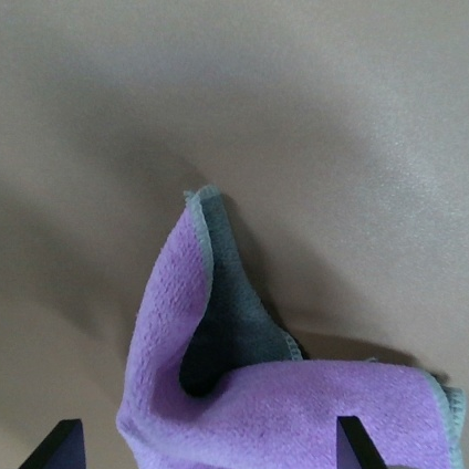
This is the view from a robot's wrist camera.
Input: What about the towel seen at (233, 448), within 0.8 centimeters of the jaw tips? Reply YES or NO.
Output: NO
